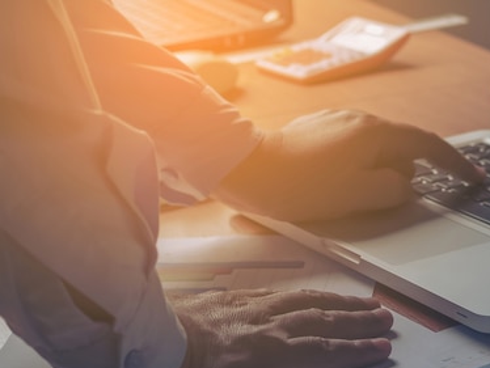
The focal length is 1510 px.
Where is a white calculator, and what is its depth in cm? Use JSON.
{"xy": [337, 51], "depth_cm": 165.4}
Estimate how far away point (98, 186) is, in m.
0.879
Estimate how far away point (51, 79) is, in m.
0.872
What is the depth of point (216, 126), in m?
1.212
